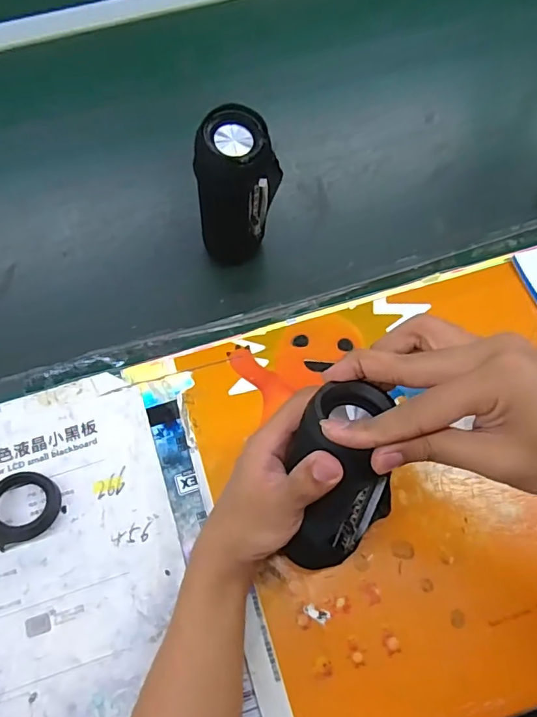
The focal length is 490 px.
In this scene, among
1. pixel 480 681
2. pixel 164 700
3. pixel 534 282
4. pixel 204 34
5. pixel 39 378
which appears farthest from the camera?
pixel 204 34

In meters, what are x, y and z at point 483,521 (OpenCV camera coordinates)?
(0.188, 0.143, 0.422)

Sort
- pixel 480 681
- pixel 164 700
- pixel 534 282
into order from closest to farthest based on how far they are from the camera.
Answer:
1. pixel 164 700
2. pixel 480 681
3. pixel 534 282

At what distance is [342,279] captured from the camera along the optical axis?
530mm

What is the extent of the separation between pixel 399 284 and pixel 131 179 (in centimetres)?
34.3

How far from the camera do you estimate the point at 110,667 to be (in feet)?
1.213

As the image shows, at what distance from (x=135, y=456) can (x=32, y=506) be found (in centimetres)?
9.8

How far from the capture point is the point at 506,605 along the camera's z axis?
15.48 inches

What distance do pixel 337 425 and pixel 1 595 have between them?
32.6cm

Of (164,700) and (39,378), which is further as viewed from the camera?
(39,378)

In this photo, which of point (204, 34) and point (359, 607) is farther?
point (204, 34)

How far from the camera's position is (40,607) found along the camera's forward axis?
0.389 metres

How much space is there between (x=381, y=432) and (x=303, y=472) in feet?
0.179

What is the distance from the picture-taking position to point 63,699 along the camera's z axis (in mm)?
361

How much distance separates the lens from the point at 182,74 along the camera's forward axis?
72.2cm

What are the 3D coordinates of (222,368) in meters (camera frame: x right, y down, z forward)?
(-0.045, 0.011, 0.475)

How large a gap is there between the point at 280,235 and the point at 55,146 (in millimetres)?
320

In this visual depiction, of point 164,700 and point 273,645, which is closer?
point 164,700

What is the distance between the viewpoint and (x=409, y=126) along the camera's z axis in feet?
2.072

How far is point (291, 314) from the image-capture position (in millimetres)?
502

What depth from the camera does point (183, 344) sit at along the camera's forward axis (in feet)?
1.601

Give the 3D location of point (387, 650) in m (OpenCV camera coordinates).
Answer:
(0.095, 0.232, 0.376)

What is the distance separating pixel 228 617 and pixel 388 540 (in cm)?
15.5
